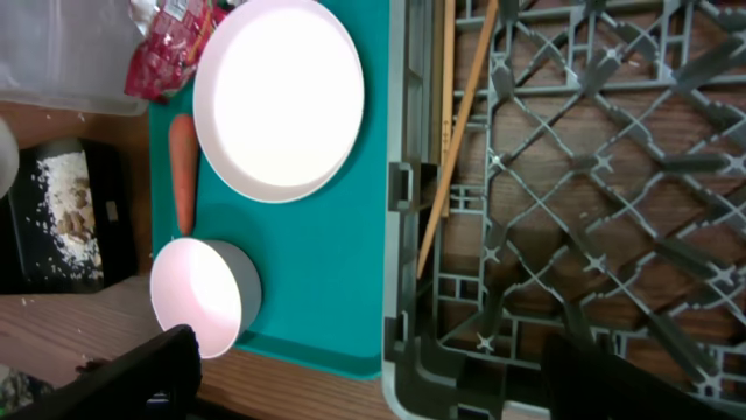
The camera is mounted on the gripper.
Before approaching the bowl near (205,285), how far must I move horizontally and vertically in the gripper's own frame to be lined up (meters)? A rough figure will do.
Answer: 0.18 m to the left; 0.18 m down
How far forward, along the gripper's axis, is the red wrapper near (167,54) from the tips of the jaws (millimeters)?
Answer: 346 mm
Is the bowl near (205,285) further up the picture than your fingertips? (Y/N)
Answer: Y
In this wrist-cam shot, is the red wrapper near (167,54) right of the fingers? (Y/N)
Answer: N
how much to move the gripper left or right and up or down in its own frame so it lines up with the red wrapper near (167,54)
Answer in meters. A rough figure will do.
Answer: 0.21 m to the left; 0.06 m up
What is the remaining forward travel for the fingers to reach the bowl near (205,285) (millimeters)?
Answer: 271 mm
